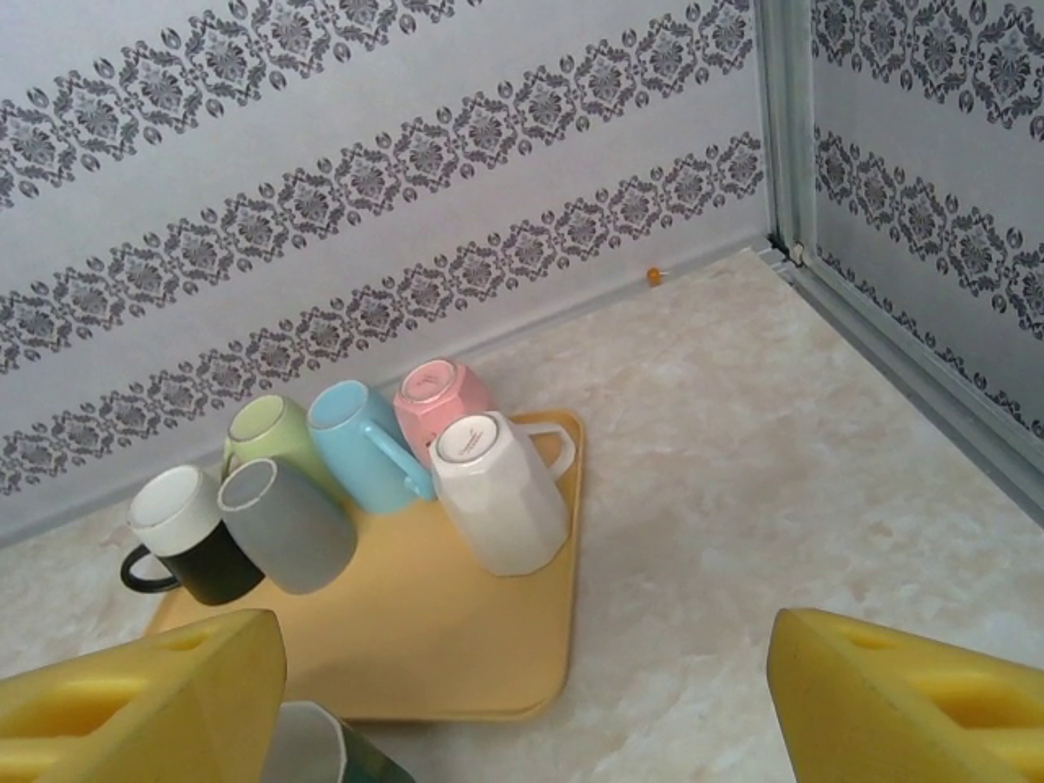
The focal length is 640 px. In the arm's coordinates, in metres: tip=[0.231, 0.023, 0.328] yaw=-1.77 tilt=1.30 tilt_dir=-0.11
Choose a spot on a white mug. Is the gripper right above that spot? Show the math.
White mug: at (495, 485)
Where the gripper would land: below the image
Gap right in the image ≈ -0.093 m
Gap up in the image ≈ 0.231 m
Image right, in the arm's axes = (cos(yaw), sin(yaw)) = (cos(-1.77), sin(-1.77)) = (-0.198, -0.980)
Image up, in the arm's axes = (-sin(yaw), cos(yaw)) = (0.980, -0.198)
Move = gap right × image right + gap up × image up = -0.093 × (-0.198, -0.980) + 0.231 × (0.980, -0.198) = (0.245, 0.045) m
Goal = tip + move = (0.231, 0.023) + (0.245, 0.045) = (0.476, 0.068) m
Length of the move = √(0.245² + 0.045²) = 0.249 m
Lined up (within 0.02 m)? 0.249 ≥ 0.02, so no
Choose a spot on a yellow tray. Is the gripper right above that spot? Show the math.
Yellow tray: at (415, 635)
Where the gripper would land: below the image
Gap right in the image ≈ -0.190 m
Gap up in the image ≈ 0.189 m
Image right, in the arm's axes = (cos(yaw), sin(yaw)) = (cos(-1.77), sin(-1.77)) = (-0.198, -0.980)
Image up, in the arm's axes = (-sin(yaw), cos(yaw)) = (0.980, -0.198)
Move = gap right × image right + gap up × image up = -0.190 × (-0.198, -0.980) + 0.189 × (0.980, -0.198) = (0.223, 0.149) m
Goal = tip + move = (0.231, 0.023) + (0.223, 0.149) = (0.454, 0.172) m
Length of the move = √(0.223² + 0.149²) = 0.268 m
Lined up (within 0.02 m)? 0.268 ≥ 0.02, so no
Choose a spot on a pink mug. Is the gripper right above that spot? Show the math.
Pink mug: at (441, 392)
Where the gripper would land: below the image
Gap right in the image ≈ -0.131 m
Gap up in the image ≈ 0.317 m
Image right, in the arm's axes = (cos(yaw), sin(yaw)) = (cos(-1.77), sin(-1.77)) = (-0.198, -0.980)
Image up, in the arm's axes = (-sin(yaw), cos(yaw)) = (0.980, -0.198)
Move = gap right × image right + gap up × image up = -0.131 × (-0.198, -0.980) + 0.317 × (0.980, -0.198) = (0.337, 0.066) m
Goal = tip + move = (0.231, 0.023) + (0.337, 0.066) = (0.568, 0.089) m
Length of the move = √(0.337² + 0.066²) = 0.343 m
Lined up (within 0.02 m)? 0.343 ≥ 0.02, so no
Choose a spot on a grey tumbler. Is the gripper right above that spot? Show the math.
Grey tumbler: at (287, 526)
Where the gripper would land: below the image
Gap right in the image ≈ -0.272 m
Gap up in the image ≈ 0.257 m
Image right, in the arm's axes = (cos(yaw), sin(yaw)) = (cos(-1.77), sin(-1.77)) = (-0.198, -0.980)
Image up, in the arm's axes = (-sin(yaw), cos(yaw)) = (0.980, -0.198)
Move = gap right × image right + gap up × image up = -0.272 × (-0.198, -0.980) + 0.257 × (0.980, -0.198) = (0.306, 0.216) m
Goal = tip + move = (0.231, 0.023) + (0.306, 0.216) = (0.537, 0.239) m
Length of the move = √(0.306² + 0.216²) = 0.375 m
Lined up (within 0.02 m)? 0.375 ≥ 0.02, so no
